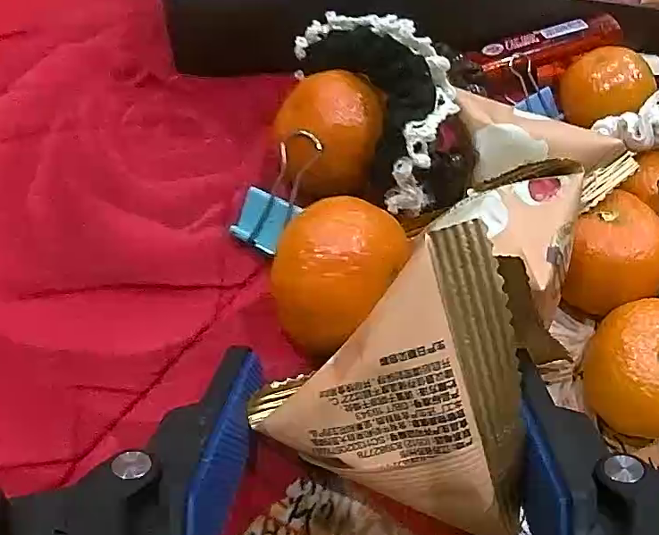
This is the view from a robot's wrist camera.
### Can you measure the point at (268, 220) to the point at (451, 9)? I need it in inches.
That's roughly 4 in.

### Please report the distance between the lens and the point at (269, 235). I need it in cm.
I'd estimate 16 cm.

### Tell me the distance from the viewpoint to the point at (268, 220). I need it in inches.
Maybe 6 in.

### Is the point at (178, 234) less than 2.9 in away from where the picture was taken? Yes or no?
no

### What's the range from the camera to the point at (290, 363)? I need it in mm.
139 mm or so.

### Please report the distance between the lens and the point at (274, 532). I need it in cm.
Approximately 12 cm.

